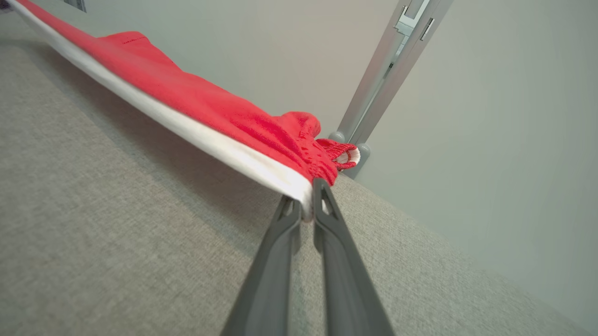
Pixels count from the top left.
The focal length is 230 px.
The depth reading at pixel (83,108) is 17.0 cm.
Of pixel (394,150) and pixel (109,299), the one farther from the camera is pixel (394,150).
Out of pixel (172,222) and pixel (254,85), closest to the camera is pixel (172,222).
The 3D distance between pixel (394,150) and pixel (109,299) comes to 49.7 cm.
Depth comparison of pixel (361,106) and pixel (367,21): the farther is pixel (361,106).
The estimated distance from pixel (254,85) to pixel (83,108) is 41.8 cm.
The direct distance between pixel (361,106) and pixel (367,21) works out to 15.0 cm.
